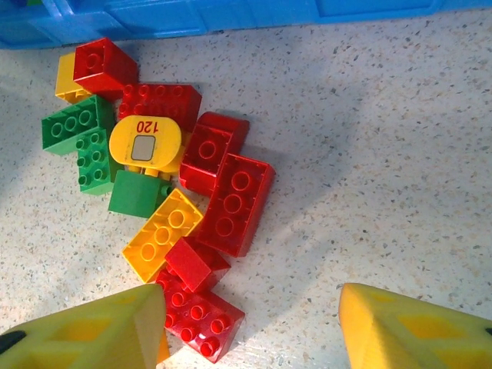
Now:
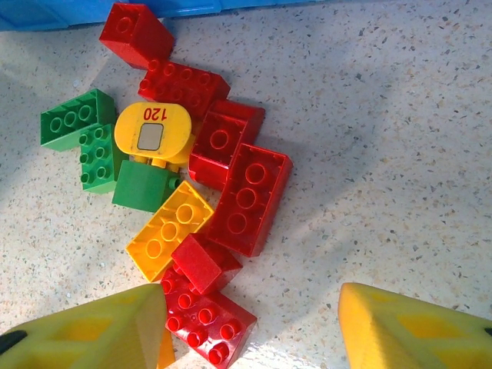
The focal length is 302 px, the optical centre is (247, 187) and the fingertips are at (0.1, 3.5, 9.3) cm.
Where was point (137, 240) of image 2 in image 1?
[132, 244]
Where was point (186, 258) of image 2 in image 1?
[178, 260]
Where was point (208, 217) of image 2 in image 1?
[198, 222]
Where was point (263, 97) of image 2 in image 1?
[247, 109]
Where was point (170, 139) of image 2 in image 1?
[162, 150]
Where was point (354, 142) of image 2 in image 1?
[330, 151]
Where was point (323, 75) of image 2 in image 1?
[301, 90]
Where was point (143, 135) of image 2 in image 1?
[136, 147]
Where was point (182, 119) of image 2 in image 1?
[173, 131]
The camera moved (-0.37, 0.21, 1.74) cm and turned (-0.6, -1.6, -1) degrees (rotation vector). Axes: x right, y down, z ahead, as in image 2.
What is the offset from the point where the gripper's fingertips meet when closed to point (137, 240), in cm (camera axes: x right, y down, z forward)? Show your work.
In image 1: (132, 244)
Lens distortion: small
Without the rotation = (132, 244) rotated by (0.6, 1.6, 1) degrees = (141, 238)
Parallax in x = 141 - 137 = 4 px, too small to triangulate
Depth by eye ≈ 20.4 cm
Right of the camera = (x - centre x) × depth / focal length = (137 - 247) × 20.4 / 302 = -7.4 cm
Down from the camera = (y - centre y) × depth / focal length = (240 - 187) × 20.4 / 302 = 3.6 cm
From the fingertips = (right, down, depth) - fingertips = (-7.4, 3.6, 20.4) - (0.1, 3.5, 9.3) = (-7.5, 0.1, 11.1) cm
Between the fingers? no
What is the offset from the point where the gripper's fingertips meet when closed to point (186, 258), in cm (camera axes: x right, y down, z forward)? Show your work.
In image 1: (178, 260)
Lens distortion: small
Without the rotation = (178, 260) rotated by (0.6, 1.6, 1) degrees = (186, 255)
Parallax in y = 255 - 258 = -3 px, too small to triangulate
Depth by eye ≈ 17.8 cm
Right of the camera = (x - centre x) × depth / focal length = (186 - 247) × 17.8 / 302 = -3.6 cm
Down from the camera = (y - centre y) × depth / focal length = (258 - 187) × 17.8 / 302 = 4.2 cm
From the fingertips = (right, down, depth) - fingertips = (-3.6, 4.2, 17.8) - (0.1, 3.5, 9.3) = (-3.7, 0.7, 8.5) cm
Between the fingers? no
